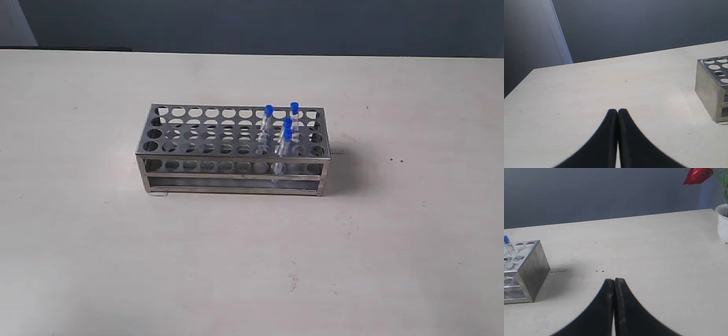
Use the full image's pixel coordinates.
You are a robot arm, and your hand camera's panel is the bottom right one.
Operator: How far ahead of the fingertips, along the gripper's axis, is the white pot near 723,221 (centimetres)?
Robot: Roughly 34.1 centimetres ahead of the tips.
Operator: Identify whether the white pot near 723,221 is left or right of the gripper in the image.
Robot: I'm going with right.
